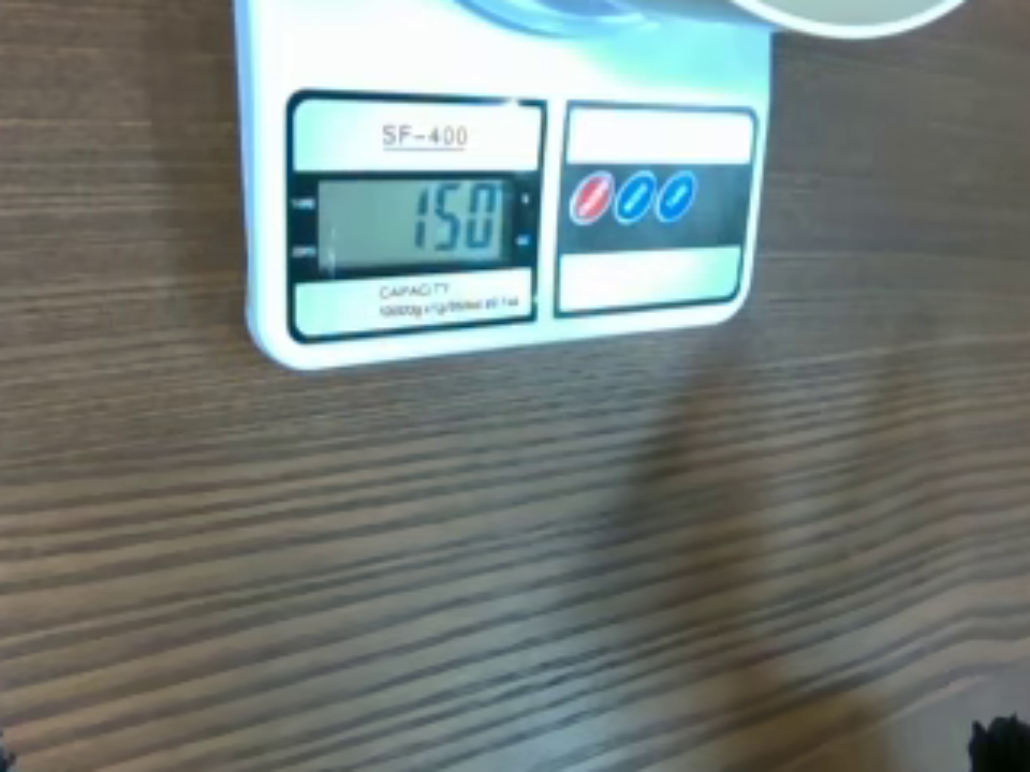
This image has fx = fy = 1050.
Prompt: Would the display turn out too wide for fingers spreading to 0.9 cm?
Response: yes

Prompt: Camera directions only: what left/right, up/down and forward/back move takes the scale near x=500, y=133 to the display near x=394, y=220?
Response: left 2.4 cm, down 2.2 cm, back 1.0 cm

